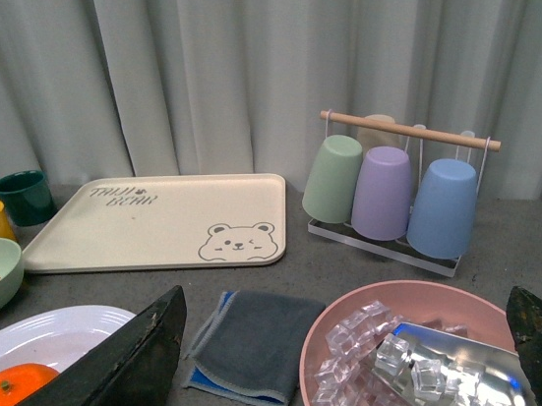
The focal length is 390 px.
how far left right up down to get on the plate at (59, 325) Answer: Centering the claw on the plate at (59, 325) means moving it 27.9 cm left and 25.5 cm down.
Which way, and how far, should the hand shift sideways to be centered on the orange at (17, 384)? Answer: The lateral offset of the orange at (17, 384) from the gripper fingertips is 25.3 cm left.
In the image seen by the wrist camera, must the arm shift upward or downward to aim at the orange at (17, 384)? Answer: In the wrist camera frame, the gripper points at the orange at (17, 384) by going down.
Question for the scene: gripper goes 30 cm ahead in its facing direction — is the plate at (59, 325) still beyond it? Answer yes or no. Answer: No
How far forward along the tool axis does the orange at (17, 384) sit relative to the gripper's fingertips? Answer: The fingertips would come level with the orange at (17, 384) after a forward move of 13.3 cm.
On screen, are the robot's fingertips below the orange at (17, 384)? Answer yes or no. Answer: No.
